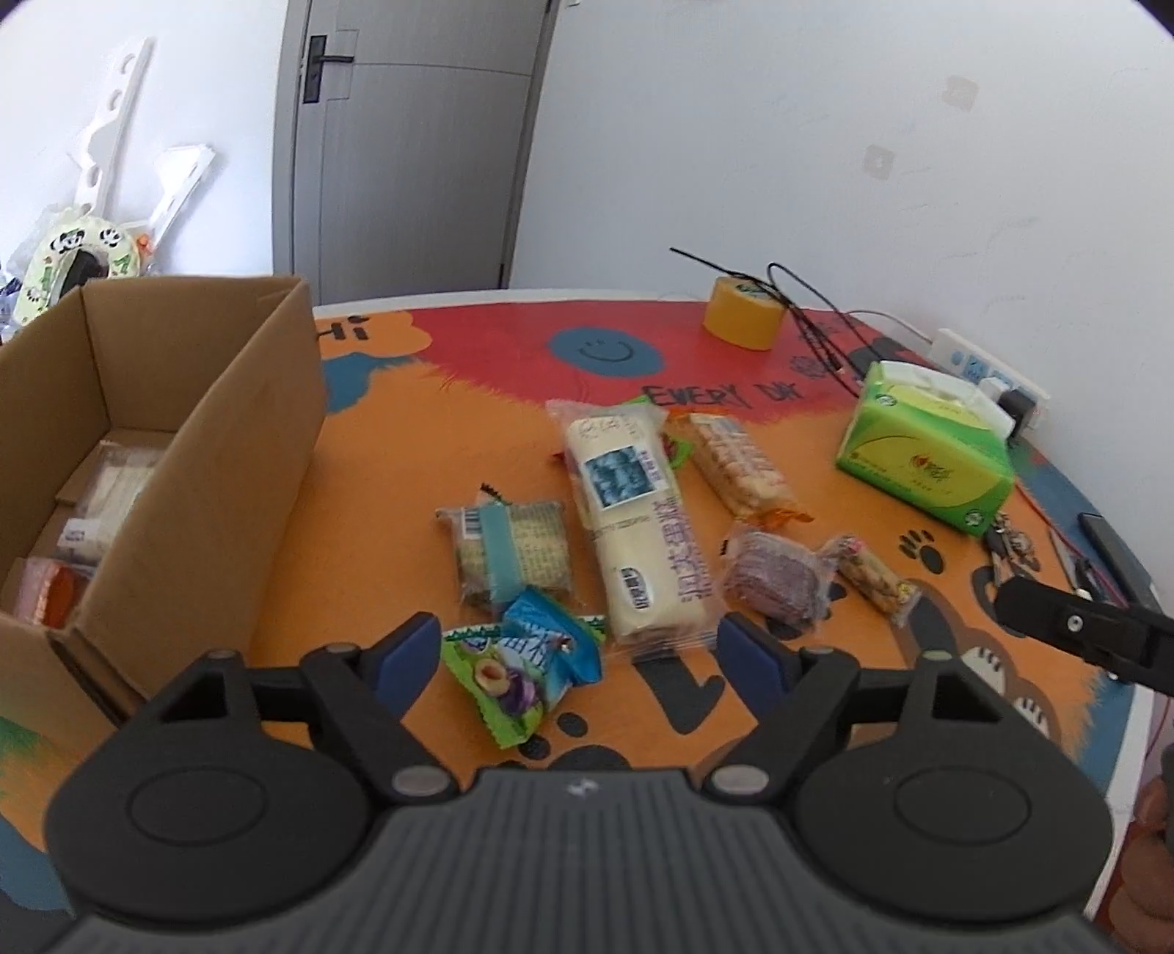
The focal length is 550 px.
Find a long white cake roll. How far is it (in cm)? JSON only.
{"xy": [639, 514], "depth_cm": 23.6}
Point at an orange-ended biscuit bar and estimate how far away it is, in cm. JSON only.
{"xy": [742, 463], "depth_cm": 30.7}
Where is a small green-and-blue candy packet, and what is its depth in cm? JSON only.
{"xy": [525, 665], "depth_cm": 18.2}
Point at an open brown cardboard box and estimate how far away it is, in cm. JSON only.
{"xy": [221, 456], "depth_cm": 15.0}
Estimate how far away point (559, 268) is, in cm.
162.8
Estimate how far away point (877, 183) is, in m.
0.685
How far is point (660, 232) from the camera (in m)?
1.184
